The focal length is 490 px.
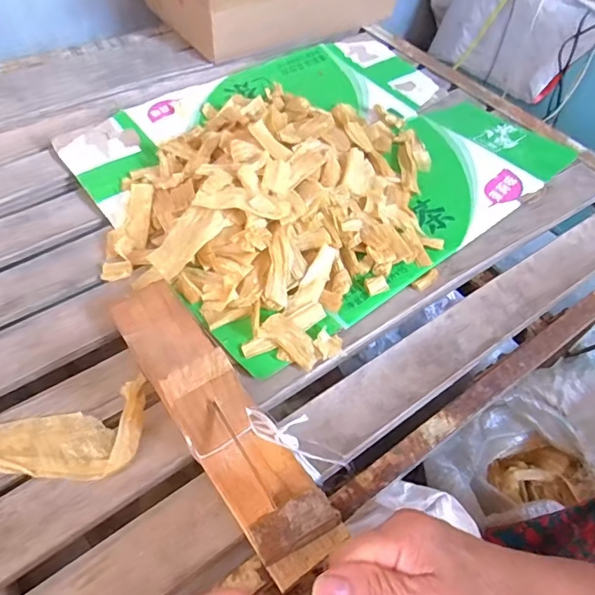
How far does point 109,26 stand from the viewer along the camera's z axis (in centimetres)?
82.8

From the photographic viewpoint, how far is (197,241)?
47.4 cm

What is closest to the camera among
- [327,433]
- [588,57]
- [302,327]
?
[327,433]

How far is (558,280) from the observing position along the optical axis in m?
0.512

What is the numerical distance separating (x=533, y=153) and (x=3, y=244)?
64.3 cm

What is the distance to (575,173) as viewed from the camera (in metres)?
0.625

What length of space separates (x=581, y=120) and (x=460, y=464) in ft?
2.827

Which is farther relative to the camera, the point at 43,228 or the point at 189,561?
the point at 43,228

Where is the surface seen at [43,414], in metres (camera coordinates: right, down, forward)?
(-0.207, 0.096, 0.407)

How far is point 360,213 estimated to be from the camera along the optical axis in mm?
527

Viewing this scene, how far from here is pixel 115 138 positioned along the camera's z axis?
1.964 ft

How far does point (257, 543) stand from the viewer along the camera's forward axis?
0.324m

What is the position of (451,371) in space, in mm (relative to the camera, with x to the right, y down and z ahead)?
(142, 68, 443)

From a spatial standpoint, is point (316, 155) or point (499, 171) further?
point (499, 171)

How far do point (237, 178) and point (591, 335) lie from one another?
827mm

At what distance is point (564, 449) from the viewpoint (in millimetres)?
590

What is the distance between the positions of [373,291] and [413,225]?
0.334 feet

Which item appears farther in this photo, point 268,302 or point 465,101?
point 465,101

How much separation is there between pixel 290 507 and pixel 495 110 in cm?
63.5

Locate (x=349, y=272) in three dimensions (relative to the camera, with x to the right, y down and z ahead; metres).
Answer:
(0.053, -0.025, 0.493)

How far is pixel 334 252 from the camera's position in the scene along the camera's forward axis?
19.02 inches

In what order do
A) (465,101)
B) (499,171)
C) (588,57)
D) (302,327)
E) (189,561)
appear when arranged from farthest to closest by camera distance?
(588,57) → (465,101) → (499,171) → (302,327) → (189,561)

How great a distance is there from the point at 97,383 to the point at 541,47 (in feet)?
3.553
